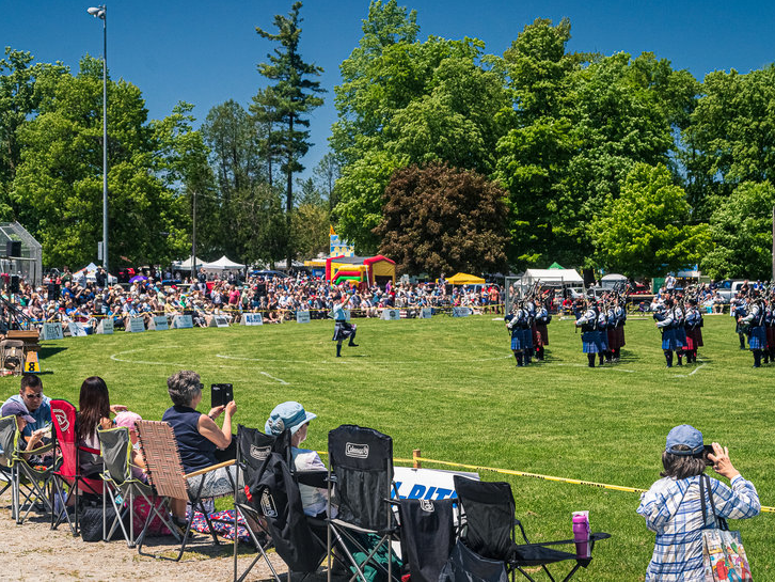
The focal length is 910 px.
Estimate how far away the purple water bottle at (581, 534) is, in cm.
580.5
